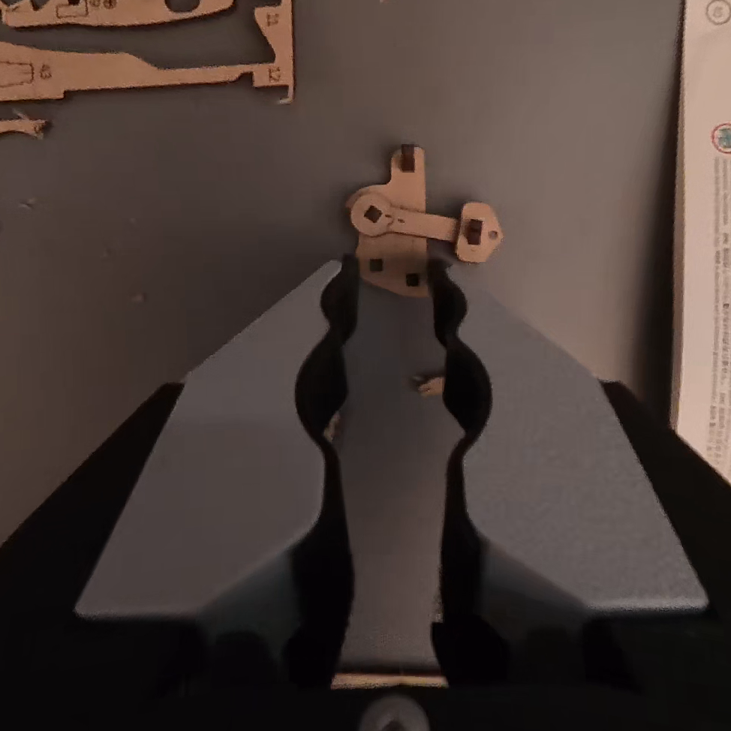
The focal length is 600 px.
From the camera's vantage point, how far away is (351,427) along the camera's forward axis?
162mm

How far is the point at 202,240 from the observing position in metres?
0.16

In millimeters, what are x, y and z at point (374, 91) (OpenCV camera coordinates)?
(3, -71, 151)

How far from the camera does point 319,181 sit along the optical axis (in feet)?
0.51

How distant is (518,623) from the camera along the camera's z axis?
7.2 centimetres

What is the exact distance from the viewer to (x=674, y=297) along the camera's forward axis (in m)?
0.15

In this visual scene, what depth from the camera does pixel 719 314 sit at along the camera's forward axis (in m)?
0.14

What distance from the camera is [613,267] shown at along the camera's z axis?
0.495 feet

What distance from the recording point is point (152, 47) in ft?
0.50

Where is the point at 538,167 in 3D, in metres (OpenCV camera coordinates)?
(0.045, -0.052, 0.149)

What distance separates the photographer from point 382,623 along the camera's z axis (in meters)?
0.17

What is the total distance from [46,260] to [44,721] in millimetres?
132

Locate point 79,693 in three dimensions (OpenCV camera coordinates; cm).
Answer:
(-2.6, 3.0, 6.1)
